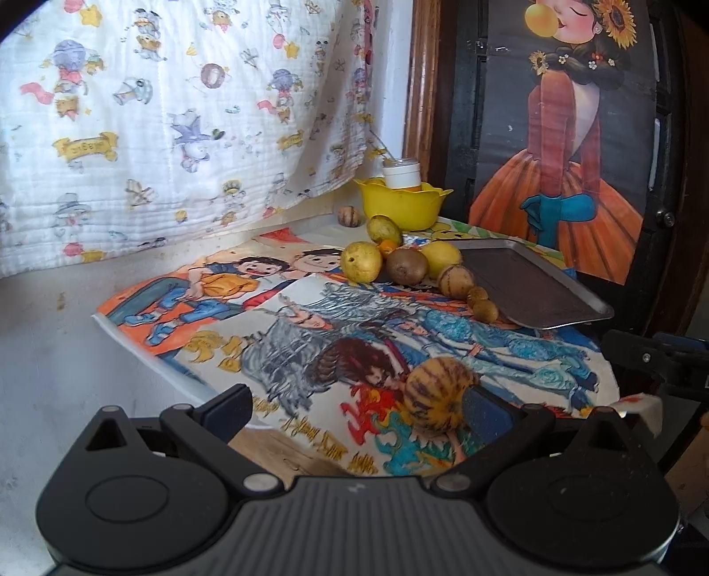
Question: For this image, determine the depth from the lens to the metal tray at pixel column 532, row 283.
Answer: 47.1 centimetres

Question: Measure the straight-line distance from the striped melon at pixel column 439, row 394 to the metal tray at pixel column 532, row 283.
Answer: 37.3 centimetres

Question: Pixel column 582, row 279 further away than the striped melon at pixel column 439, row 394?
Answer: Yes

